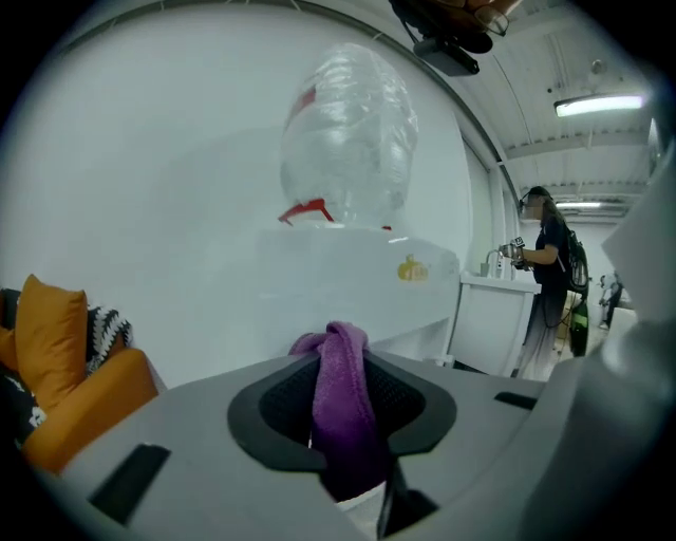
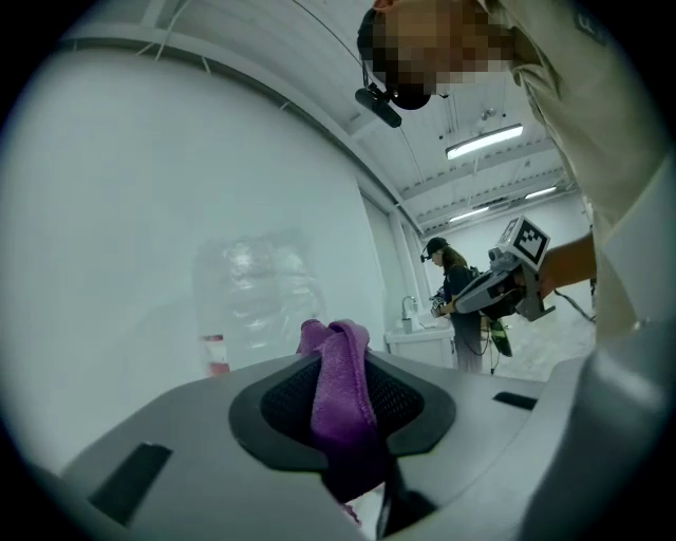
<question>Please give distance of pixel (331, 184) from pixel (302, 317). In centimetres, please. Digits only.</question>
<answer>104.9</answer>
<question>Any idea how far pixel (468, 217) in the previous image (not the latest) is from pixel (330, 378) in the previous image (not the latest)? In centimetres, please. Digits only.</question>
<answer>143.5</answer>
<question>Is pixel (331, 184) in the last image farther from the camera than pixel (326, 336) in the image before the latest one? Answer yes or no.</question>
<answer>Yes.</answer>
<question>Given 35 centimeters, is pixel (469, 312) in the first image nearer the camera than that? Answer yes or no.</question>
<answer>No.</answer>
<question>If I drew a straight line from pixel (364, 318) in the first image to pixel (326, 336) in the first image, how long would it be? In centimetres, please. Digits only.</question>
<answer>4.0</answer>
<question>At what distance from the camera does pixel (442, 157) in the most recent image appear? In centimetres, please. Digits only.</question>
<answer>176.4</answer>
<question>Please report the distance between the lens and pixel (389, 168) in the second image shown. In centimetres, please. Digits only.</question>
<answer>202.3</answer>
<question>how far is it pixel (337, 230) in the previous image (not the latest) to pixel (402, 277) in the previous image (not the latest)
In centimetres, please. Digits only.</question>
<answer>7.9</answer>
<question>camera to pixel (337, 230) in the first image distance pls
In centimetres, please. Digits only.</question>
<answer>11.4</answer>
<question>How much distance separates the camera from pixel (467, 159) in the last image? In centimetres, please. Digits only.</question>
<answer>174.2</answer>
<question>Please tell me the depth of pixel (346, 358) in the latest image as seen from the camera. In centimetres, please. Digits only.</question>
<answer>9.4</answer>
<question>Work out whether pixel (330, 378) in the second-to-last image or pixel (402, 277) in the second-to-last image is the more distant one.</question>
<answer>pixel (402, 277) in the second-to-last image</answer>
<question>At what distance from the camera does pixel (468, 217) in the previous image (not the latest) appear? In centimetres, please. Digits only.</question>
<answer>98.3</answer>
